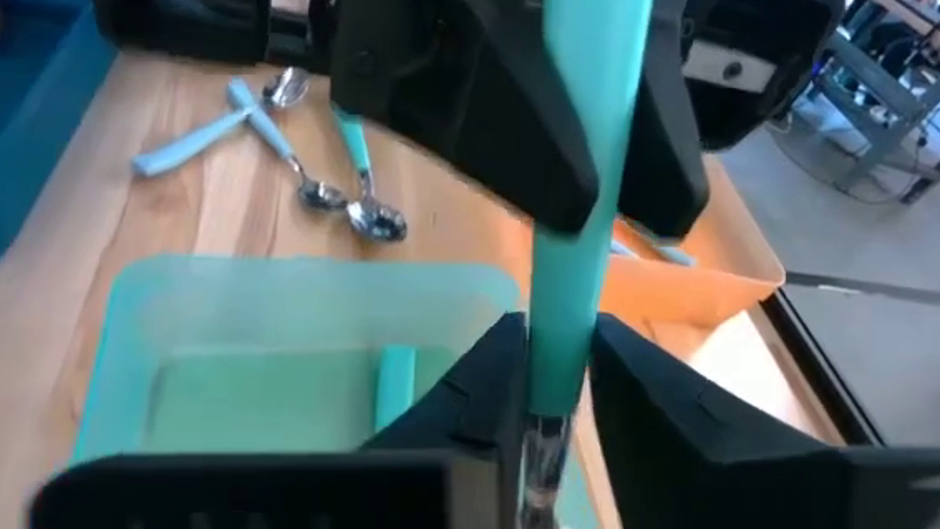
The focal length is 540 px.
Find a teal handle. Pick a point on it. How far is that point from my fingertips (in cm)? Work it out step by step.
Where the fingertips would meet: pixel (571, 344), depth ≈ 10.9 cm
Teal handle: pixel (158, 161), depth ≈ 34.0 cm
Forward = object depth − fingertip depth = 34.0 − 10.9 = 23.1 cm
Right of the fingertips ≈ -23.9 cm
Down from the fingertips ≈ -7.6 cm
Total distance = √(forward² + right² + down²) = √(23.1² + (-23.9)² + (-7.6)²) = 34.1 cm
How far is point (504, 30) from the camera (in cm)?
8.8
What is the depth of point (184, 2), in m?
0.124
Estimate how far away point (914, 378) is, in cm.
195.6
